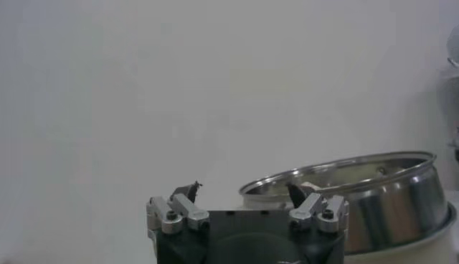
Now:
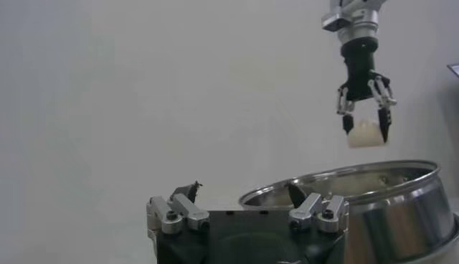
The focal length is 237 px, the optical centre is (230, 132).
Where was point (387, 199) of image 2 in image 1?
[383, 187]
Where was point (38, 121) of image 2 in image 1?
[40, 115]
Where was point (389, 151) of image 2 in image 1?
[388, 142]
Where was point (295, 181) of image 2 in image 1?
[295, 172]
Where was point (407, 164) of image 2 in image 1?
[404, 155]
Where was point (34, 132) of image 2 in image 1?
[37, 126]
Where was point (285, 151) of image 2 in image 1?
[285, 143]
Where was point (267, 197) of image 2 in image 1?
[267, 187]
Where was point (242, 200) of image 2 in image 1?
[243, 190]
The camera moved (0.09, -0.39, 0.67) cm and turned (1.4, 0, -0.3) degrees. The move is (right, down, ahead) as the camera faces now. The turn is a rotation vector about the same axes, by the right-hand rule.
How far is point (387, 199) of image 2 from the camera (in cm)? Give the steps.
Same point in image 1: (383, 187)
Lens distortion: small
Corrected for the turn = (383, 187) rotated by (-1.4, 0, 0.3) degrees = (384, 194)
Shift in y = 194 - 199 = -5 px, too small to triangulate
Estimated depth ~ 24.2 cm
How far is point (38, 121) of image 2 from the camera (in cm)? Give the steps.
Same point in image 1: (40, 115)
Lens distortion: small
Corrected for the turn = (40, 115) rotated by (-1.4, 0, 0.3) degrees = (40, 120)
Shift in x = 40 - 38 = 2 px, too small to triangulate
Estimated depth ~ 63.6 cm
